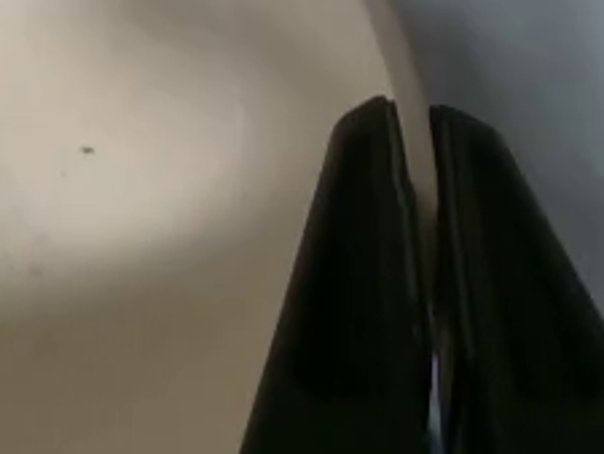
In the real scene, the spot at (148, 283) and the spot at (514, 98) are separated by 508 mm, point to point.
Measured point to point, the spot at (272, 165) and the spot at (557, 68) are 515 mm apart.
The distance from the camera to the spot at (57, 441) is 189 mm.
Of the spot at (186, 275) and the spot at (557, 68), the lower depth value goes to the spot at (186, 275).
The direct distance between the spot at (186, 275) and the spot at (57, 441) works out to 43 mm.
From the camera's viewpoint, the farther of the spot at (272, 165) and the spot at (514, 98) is the spot at (514, 98).
The depth of the spot at (148, 283) is 197 mm.
